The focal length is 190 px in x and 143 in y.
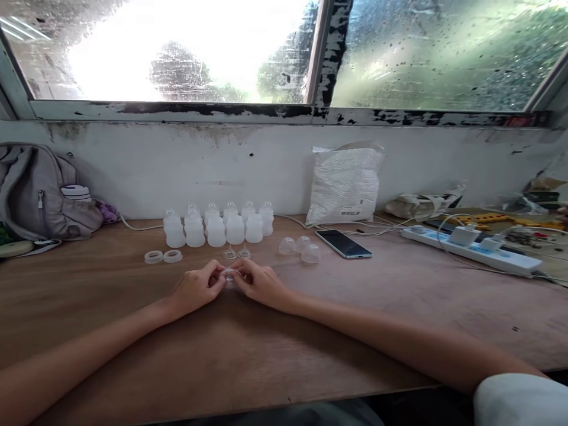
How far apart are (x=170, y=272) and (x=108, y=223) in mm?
411

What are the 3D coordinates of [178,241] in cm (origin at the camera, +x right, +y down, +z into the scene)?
(-28.1, 10.3, 45.1)

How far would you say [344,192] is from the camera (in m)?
0.655

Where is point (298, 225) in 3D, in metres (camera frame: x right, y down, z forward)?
(0.043, 0.057, 0.681)

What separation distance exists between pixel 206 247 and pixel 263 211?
20.8cm

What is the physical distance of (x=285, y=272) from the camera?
1.375 ft

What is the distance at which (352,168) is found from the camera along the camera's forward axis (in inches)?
25.19

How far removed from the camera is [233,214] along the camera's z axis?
495 mm

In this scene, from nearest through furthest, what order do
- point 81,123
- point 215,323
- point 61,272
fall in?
point 215,323 → point 61,272 → point 81,123

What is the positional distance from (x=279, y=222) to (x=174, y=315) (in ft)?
1.627

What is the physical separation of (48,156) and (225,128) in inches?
19.91

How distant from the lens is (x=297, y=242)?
0.519 metres

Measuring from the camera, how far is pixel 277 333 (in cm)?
27.8

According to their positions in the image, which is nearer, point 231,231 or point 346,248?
point 231,231

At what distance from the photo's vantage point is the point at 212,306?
298 mm

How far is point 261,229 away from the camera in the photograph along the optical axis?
1.702 feet

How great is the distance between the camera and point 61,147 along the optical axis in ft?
1.367

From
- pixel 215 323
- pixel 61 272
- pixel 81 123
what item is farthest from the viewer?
pixel 81 123

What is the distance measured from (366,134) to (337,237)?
47.2 cm

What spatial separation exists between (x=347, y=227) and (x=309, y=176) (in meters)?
0.268

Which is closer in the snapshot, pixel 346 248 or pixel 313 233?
pixel 346 248

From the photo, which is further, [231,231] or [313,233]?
[313,233]

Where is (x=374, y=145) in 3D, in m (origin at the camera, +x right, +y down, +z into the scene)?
(0.290, -0.303, 0.733)
